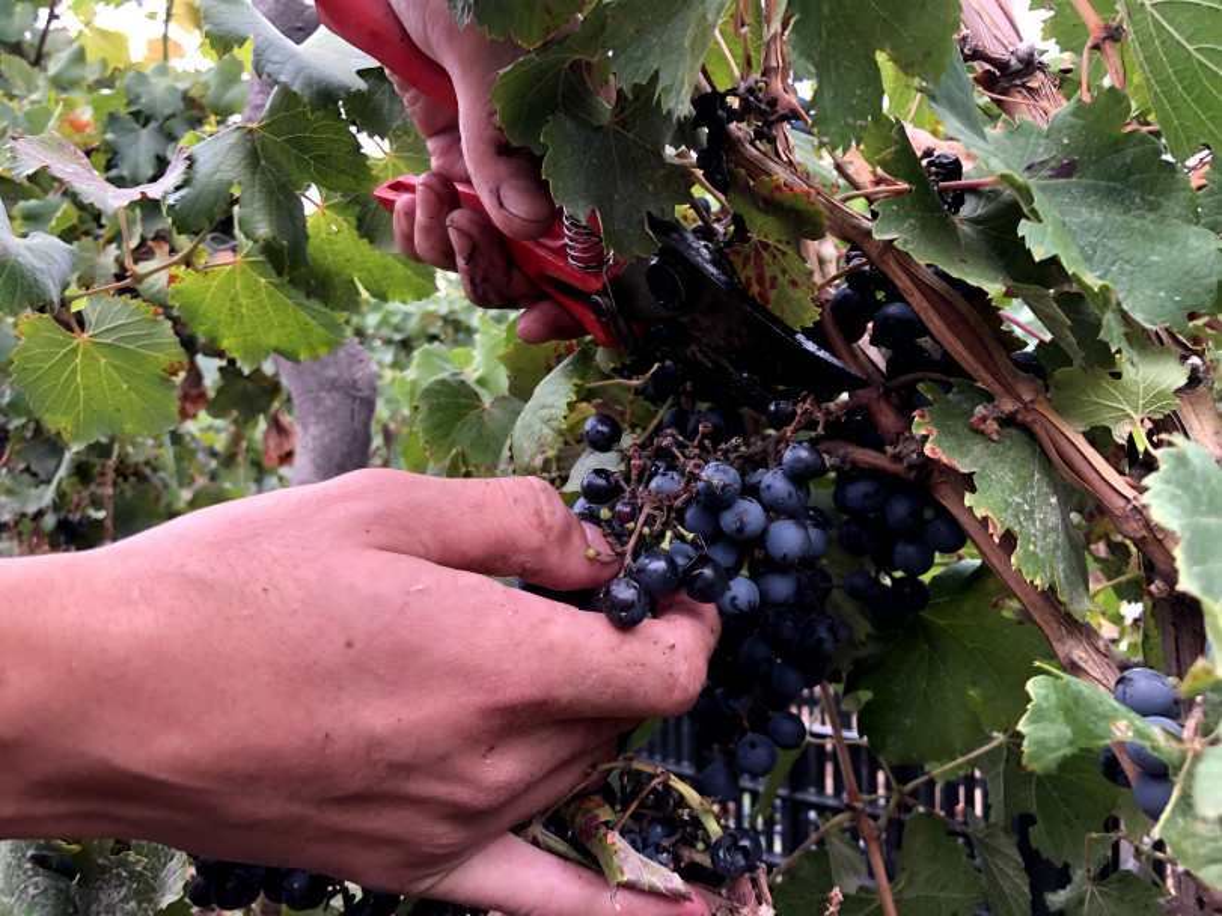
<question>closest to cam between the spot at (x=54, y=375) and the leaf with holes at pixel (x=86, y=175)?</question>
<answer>the leaf with holes at pixel (x=86, y=175)</answer>
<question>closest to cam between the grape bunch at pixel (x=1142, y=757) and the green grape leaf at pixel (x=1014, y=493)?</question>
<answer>the grape bunch</answer>
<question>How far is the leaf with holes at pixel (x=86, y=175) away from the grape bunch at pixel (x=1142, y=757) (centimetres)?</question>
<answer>47.4 centimetres</answer>
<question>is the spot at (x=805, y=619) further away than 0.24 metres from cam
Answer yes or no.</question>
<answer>yes</answer>
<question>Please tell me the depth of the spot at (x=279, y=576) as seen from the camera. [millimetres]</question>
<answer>362 millimetres</answer>
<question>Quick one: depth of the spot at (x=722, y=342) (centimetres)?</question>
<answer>44.3 centimetres</answer>
